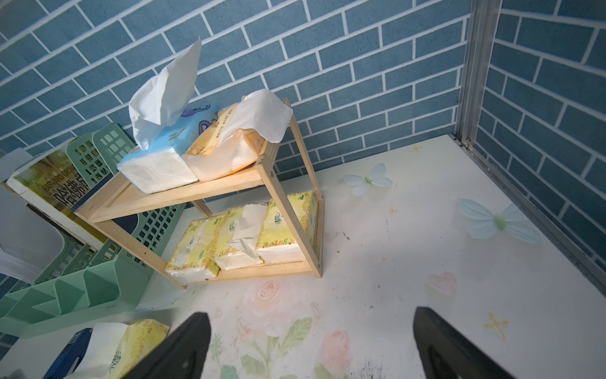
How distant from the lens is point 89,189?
1.690ft

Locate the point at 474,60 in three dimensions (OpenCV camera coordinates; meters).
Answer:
(0.339, -0.255, 0.428)

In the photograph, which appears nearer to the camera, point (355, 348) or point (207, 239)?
point (355, 348)

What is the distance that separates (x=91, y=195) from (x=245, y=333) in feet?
1.608

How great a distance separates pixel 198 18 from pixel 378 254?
52.7 centimetres

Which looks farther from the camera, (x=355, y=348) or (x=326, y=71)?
(x=326, y=71)

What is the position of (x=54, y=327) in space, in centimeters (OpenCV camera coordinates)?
(-57.5, 27.7, 48.4)

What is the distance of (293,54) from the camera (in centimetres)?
44.0

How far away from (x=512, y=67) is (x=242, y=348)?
0.639 metres

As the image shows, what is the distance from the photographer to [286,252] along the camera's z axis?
0.366 meters

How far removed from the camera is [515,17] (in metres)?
0.347

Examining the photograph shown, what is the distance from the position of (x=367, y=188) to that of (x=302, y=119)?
0.225m

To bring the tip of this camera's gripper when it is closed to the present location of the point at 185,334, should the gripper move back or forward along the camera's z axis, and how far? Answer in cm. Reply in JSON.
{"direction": "back", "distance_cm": 1.7}

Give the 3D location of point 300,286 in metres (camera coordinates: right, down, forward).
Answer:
(-0.011, 0.150, 0.380)

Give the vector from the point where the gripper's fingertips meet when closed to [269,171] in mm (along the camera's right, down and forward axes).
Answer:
(-43, -77, 150)

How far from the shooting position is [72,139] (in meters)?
0.520

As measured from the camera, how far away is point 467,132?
1.700 feet

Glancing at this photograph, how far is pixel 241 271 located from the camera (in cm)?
41.0

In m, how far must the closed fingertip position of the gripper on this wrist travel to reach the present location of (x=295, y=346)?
0.271

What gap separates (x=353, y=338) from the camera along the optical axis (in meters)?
0.300

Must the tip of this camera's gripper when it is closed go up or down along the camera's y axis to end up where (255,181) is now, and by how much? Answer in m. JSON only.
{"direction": "up", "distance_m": 0.066}

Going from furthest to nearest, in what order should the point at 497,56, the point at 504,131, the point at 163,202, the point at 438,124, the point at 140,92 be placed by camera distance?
the point at 438,124 → the point at 504,131 → the point at 497,56 → the point at 163,202 → the point at 140,92

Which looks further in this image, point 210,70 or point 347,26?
point 210,70

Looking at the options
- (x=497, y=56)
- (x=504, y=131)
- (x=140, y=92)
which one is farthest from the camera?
(x=504, y=131)

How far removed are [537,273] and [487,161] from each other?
291 mm

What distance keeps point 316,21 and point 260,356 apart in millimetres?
550

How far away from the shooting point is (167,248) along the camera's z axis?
581 millimetres
